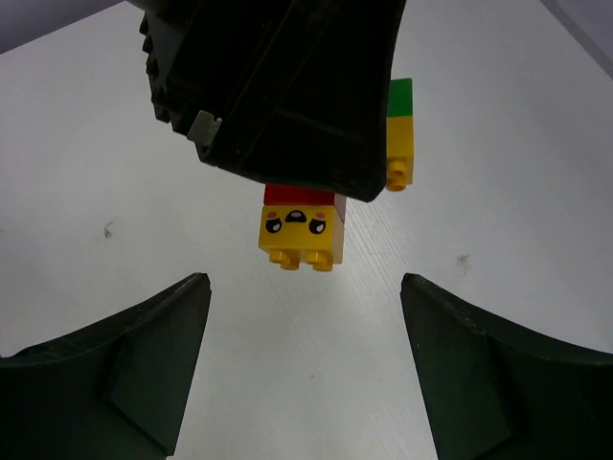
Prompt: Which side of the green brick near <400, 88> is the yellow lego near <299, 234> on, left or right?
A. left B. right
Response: A

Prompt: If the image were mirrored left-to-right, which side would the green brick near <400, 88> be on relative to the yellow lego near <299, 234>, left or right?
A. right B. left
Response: B

